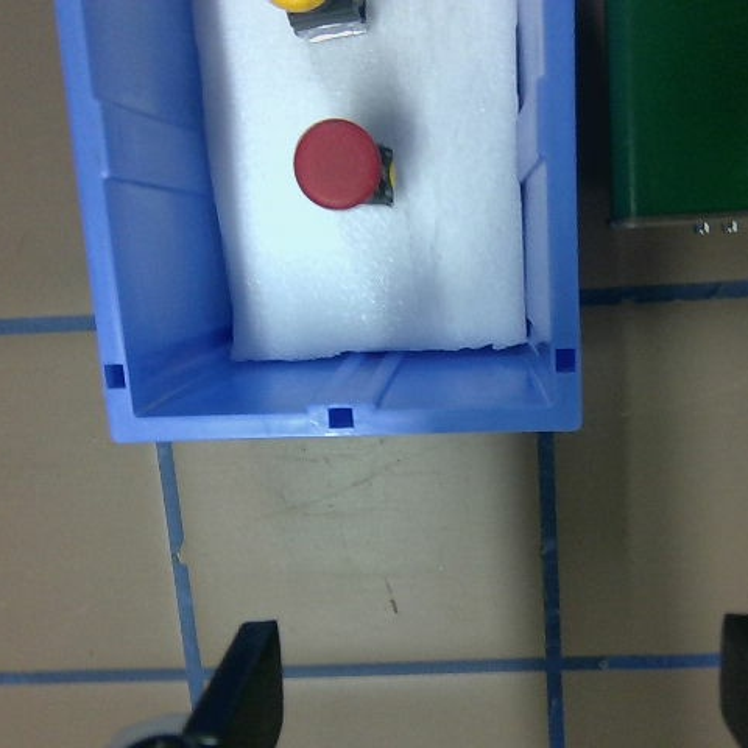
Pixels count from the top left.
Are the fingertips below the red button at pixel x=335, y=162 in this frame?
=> Yes.
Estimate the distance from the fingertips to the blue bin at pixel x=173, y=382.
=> 23.9 cm.
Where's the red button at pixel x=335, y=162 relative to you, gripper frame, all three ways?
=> Left by 5.8 cm, up by 13.2 cm, forward by 16.8 cm.
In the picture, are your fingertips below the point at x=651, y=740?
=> No.
